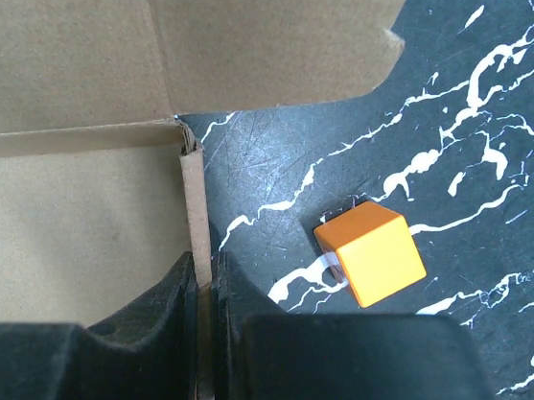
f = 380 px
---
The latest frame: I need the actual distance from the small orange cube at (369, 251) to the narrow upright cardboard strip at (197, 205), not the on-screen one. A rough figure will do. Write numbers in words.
seven centimetres
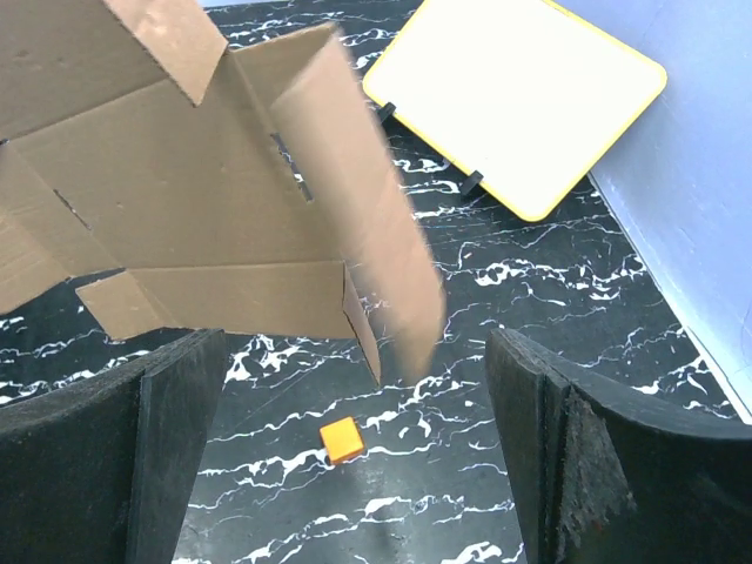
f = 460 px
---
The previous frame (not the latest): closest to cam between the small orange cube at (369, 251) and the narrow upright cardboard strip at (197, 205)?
the narrow upright cardboard strip
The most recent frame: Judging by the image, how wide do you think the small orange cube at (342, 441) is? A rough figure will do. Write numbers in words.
three centimetres
